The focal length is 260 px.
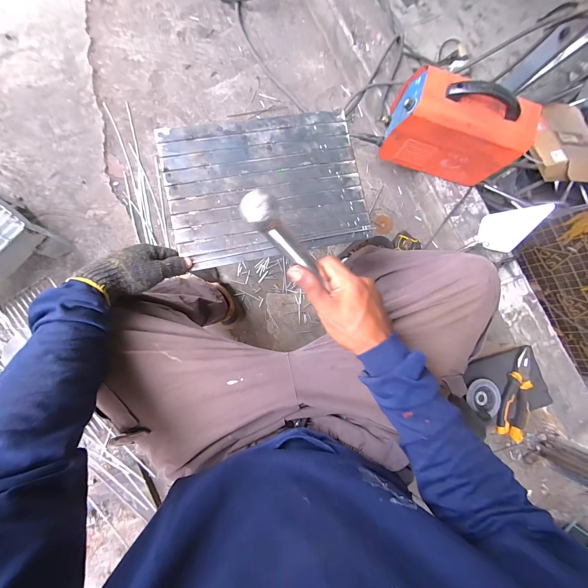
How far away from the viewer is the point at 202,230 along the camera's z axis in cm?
44.9

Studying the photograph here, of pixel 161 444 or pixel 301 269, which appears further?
pixel 161 444

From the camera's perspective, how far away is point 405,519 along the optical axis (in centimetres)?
24.3

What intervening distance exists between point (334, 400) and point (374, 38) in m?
1.095

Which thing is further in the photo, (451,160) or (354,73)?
(354,73)

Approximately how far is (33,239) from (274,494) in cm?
83.5

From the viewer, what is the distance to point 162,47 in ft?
2.857

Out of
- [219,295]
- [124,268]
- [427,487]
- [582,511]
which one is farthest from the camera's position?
[582,511]

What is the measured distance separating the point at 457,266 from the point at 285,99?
850mm

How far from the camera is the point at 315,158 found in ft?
1.569

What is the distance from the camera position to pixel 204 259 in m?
0.443

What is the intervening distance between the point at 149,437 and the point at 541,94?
79.88 inches

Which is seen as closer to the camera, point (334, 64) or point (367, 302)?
point (367, 302)

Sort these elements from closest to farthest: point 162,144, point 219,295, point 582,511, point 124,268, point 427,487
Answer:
1. point 427,487
2. point 124,268
3. point 162,144
4. point 219,295
5. point 582,511

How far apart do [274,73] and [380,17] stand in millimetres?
375

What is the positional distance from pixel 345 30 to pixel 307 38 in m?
0.163

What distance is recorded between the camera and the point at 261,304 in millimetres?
838

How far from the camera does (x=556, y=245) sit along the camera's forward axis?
0.802 metres

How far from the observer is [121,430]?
35.8cm

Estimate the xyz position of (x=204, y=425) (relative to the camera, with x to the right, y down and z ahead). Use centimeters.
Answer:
(-12.4, 18.3, 36.1)

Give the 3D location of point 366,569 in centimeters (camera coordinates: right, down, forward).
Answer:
(5.3, 19.9, 18.7)

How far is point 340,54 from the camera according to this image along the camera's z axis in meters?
0.878

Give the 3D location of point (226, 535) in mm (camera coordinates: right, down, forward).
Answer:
(-58, 207, 222)
